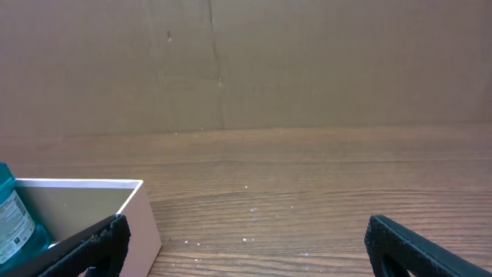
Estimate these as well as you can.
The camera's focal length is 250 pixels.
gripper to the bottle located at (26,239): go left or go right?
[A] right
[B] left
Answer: B
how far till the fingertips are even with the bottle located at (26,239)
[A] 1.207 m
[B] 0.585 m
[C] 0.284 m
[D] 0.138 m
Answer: D
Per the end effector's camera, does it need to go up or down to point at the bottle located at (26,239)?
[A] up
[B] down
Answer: B
